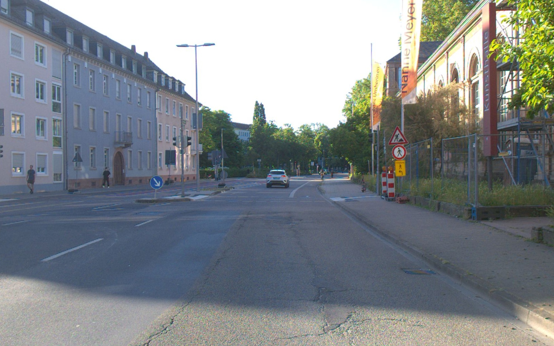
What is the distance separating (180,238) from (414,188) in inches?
488

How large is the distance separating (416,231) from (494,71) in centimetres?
586

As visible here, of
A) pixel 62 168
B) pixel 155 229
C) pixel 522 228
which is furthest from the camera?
pixel 62 168

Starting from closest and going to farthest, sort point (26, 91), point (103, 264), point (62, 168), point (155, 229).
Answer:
point (103, 264) < point (155, 229) < point (26, 91) < point (62, 168)

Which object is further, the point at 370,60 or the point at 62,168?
the point at 62,168

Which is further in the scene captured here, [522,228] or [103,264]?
[522,228]

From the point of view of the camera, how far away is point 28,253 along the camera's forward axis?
9.84 meters

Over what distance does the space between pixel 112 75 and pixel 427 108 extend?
3728cm

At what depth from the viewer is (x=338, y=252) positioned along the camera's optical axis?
10542 millimetres

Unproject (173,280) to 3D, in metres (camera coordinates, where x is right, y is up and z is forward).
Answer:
(-1.43, -1.41, 7.56)

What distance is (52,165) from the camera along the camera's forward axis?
43.2 metres

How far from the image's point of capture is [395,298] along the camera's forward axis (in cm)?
682

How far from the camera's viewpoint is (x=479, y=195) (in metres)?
14.4

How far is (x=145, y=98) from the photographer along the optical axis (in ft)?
209

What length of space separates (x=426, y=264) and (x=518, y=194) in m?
7.38

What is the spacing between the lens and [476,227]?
12865mm

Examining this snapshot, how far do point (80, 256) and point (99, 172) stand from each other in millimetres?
43930

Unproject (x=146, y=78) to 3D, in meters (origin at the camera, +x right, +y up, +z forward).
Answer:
(-15.87, 10.96, 66.51)

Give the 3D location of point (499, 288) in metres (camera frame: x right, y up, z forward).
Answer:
(2.75, -1.36, 6.86)

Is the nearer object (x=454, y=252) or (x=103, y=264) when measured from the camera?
(x=103, y=264)

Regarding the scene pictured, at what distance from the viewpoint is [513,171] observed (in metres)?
19.3

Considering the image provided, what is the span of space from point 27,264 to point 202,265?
2.81 metres

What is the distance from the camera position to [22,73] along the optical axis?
39.1 metres
